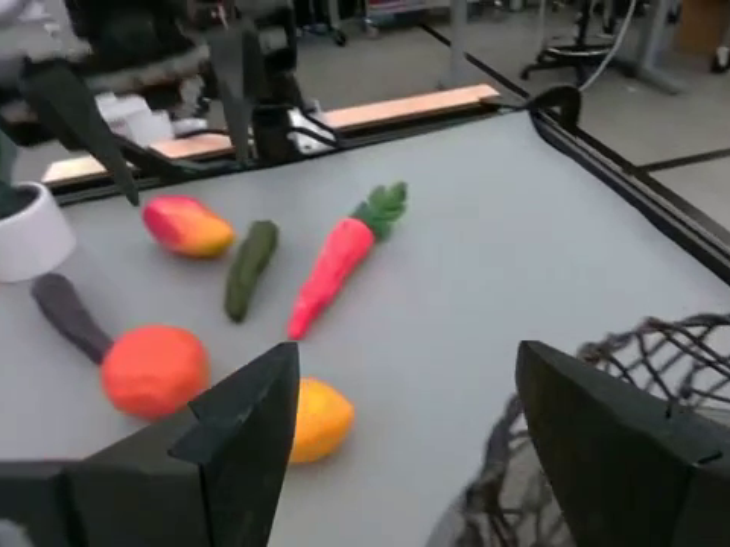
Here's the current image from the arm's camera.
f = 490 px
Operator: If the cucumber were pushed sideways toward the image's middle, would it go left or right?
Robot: right
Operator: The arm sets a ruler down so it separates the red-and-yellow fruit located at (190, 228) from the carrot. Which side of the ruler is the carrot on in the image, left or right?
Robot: right
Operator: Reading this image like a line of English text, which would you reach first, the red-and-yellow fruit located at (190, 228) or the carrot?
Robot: the red-and-yellow fruit
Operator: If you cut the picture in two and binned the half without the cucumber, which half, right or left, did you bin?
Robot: right
